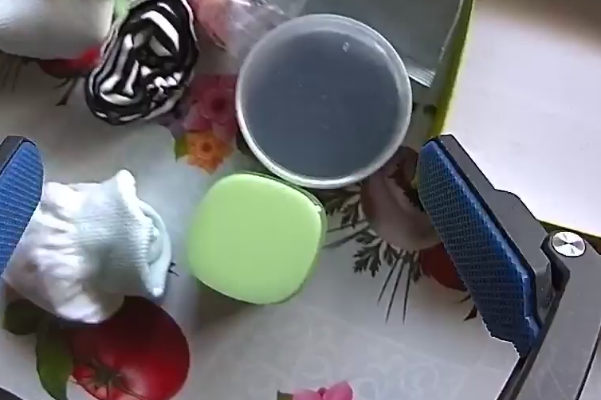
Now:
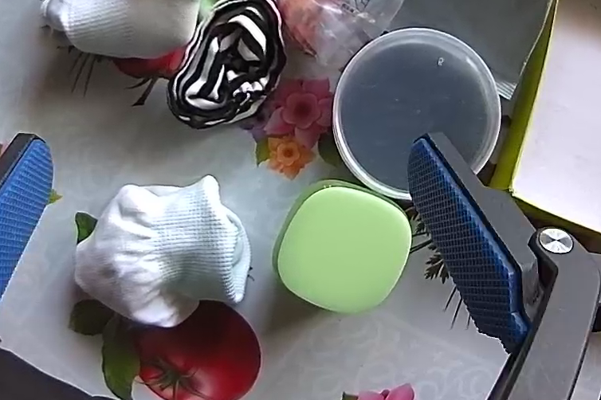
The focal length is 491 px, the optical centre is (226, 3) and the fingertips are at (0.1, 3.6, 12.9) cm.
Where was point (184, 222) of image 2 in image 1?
[100, 215]
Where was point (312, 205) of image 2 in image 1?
[220, 197]
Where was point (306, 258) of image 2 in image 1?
[217, 250]
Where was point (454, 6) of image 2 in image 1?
out of view
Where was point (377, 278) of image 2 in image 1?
[289, 269]
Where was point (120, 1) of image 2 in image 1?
[37, 1]
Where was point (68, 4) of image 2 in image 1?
out of view
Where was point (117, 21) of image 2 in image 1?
[34, 20]
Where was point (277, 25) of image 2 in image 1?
[189, 20]
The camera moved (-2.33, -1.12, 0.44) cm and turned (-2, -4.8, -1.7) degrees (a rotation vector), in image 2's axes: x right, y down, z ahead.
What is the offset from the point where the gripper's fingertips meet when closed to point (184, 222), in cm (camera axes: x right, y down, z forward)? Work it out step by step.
In image 1: (100, 215)
Lens distortion: too large to triangulate
Depth ≈ 20.3 cm
Right of the camera ≈ -1.9 cm
Down from the camera ≈ 9.7 cm
Offset = (right, down, depth) - fingertips = (-1.9, 9.7, 20.3) - (0.1, 3.6, 12.9) = (-2.0, 6.1, 7.4) cm
Between the fingers? no
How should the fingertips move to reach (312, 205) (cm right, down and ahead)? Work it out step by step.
In image 1: (220, 197)
Lens distortion: too large to triangulate
Depth ≈ 17.4 cm
Right of the camera ≈ 3.3 cm
Down from the camera ≈ 7.7 cm
Offset = (right, down, depth) - fingertips = (3.3, 7.7, 17.4) - (0.1, 3.6, 12.9) = (3.2, 4.1, 4.5) cm
Between the fingers? no
